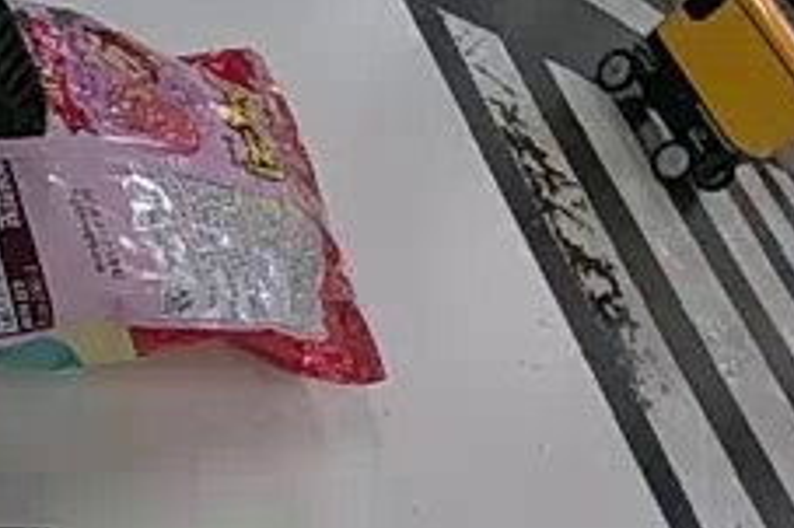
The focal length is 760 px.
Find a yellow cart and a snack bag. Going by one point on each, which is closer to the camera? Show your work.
Yellow cart: at (725, 89), depth ≈ 327.9 cm
Snack bag: at (110, 239), depth ≈ 22.8 cm
Depths: 22.8 < 327.9
Closer to the camera: snack bag
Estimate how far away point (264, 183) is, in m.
0.301
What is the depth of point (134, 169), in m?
0.250
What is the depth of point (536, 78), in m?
3.108
